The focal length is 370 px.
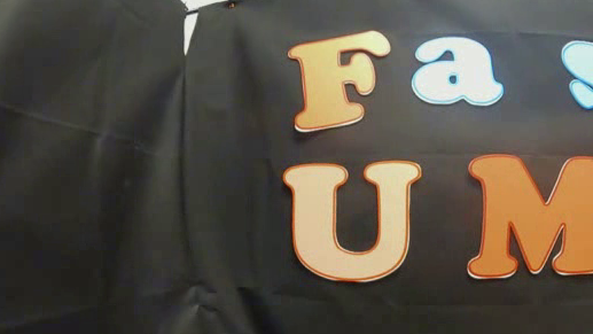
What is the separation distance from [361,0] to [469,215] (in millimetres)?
752

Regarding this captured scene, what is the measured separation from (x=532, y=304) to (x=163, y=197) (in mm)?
898

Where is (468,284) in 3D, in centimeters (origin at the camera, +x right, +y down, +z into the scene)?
(38.4, 28.8, 71.4)

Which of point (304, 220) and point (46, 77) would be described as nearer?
point (46, 77)

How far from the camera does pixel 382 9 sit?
95.6cm

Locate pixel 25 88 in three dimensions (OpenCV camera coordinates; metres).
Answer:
(-0.445, -0.163, 0.473)

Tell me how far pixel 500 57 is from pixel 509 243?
0.538m

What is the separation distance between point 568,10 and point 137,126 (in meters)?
1.235

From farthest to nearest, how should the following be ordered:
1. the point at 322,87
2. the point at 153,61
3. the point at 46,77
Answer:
the point at 322,87 → the point at 153,61 → the point at 46,77

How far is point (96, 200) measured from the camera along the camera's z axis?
610 mm

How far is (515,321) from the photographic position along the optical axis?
0.654 m

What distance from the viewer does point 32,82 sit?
488 mm

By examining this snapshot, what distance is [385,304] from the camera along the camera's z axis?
0.762 meters

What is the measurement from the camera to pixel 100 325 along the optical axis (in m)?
0.534

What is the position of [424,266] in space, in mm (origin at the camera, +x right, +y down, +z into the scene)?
(287, 249, 755)

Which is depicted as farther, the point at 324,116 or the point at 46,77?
the point at 324,116

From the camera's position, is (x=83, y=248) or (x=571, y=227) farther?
(x=571, y=227)

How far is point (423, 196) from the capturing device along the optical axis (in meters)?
0.794

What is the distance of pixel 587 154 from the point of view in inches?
27.00

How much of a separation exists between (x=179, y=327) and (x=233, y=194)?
401 mm

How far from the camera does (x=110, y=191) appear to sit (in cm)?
64.8

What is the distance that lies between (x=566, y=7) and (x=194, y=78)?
1138 millimetres

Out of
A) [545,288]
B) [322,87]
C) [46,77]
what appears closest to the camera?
[46,77]
